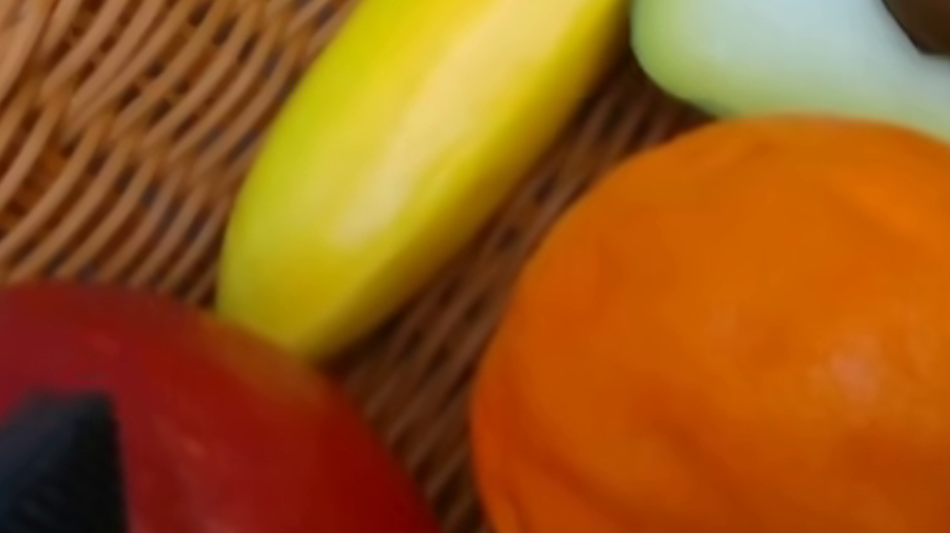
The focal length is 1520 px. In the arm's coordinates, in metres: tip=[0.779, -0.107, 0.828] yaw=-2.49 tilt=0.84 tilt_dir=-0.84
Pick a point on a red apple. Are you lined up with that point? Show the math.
Red apple: at (232, 486)
Where the gripper would land if it went straight down: (628, 490)
Gap right in the image ≈ -0.038 m
Gap up in the image ≈ 0.001 m
Image right, in the arm's axes = (cos(yaw), sin(yaw)) = (cos(-2.49), sin(-2.49)) = (-0.795, -0.606)
Image up, in the arm's axes = (-sin(yaw), cos(yaw)) = (0.606, -0.795)
Move = gap right · image right + gap up · image up = -0.038 · (-0.795, -0.606) + 0.001 · (0.606, -0.795) = (0.031, 0.022) m
Goal = tip + move = (0.779, -0.107) + (0.031, 0.022) = (0.810, -0.085) m
Distance to move = √(0.031² + 0.022²) = 0.038 m
Lined up (within 0.02 m)? 0.038 ≥ 0.02, so no
